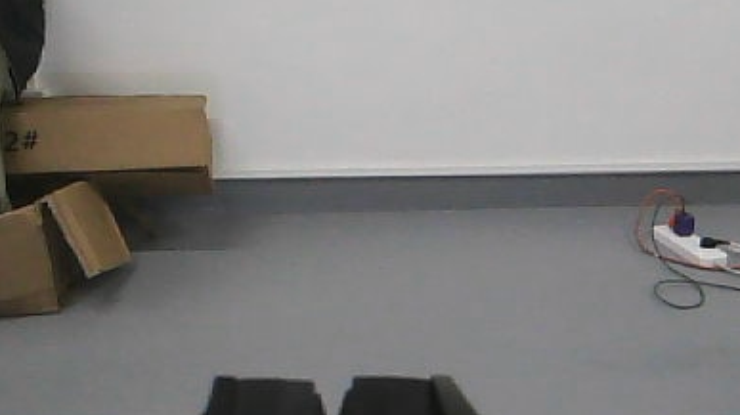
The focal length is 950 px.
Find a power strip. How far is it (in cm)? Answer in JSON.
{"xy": [683, 249], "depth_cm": 234.1}
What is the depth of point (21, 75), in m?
2.248
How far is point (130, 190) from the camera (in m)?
2.271
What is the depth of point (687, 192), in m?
2.657
